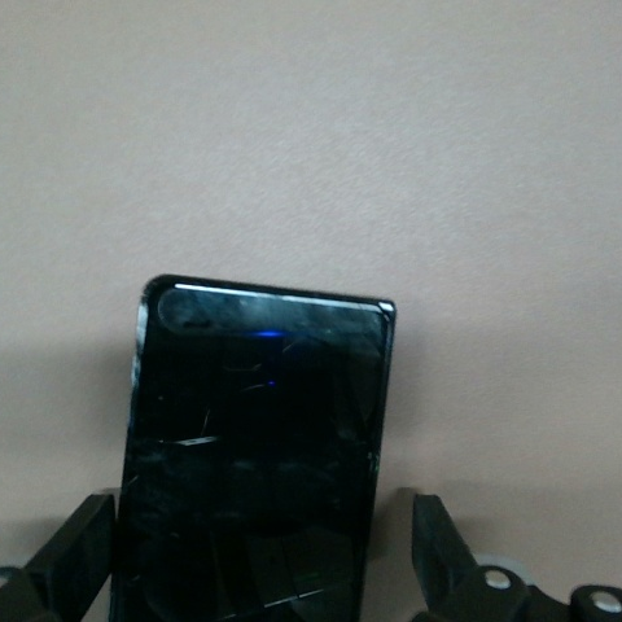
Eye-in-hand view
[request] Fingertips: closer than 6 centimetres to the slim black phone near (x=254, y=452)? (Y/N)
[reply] Y
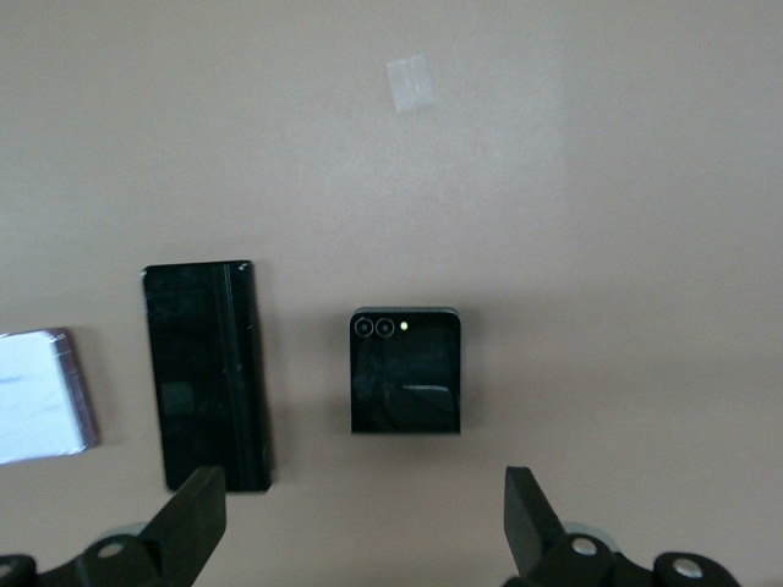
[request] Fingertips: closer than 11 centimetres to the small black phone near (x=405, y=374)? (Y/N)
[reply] N
